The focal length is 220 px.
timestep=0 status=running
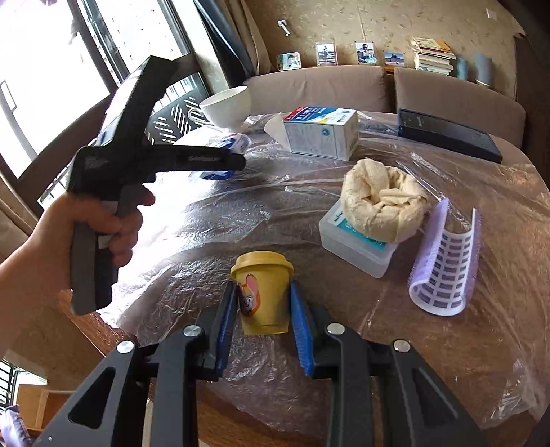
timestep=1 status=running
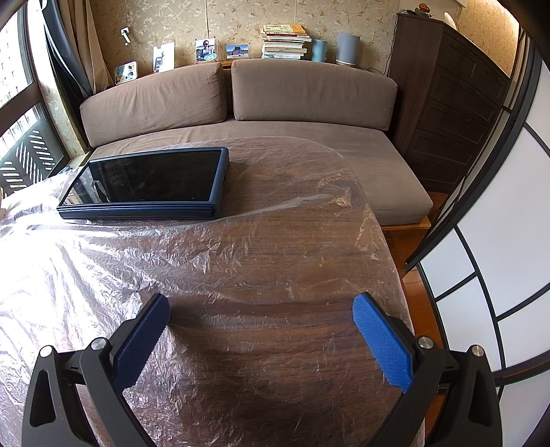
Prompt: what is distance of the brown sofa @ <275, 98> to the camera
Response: approx. 103.3 centimetres

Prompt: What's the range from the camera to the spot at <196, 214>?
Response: approx. 14.1 centimetres

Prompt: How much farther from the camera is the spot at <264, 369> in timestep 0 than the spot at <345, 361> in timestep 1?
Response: 2.5 centimetres

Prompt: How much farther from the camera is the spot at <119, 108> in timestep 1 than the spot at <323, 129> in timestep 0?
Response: 69.8 centimetres

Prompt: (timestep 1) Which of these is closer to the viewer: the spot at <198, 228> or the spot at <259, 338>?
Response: the spot at <259, 338>

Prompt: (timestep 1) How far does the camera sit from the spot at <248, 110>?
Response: approx. 107.4 centimetres

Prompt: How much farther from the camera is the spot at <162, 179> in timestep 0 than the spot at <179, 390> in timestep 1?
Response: 24.6 centimetres

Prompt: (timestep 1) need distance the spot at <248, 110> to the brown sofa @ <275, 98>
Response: approx. 15.6 centimetres

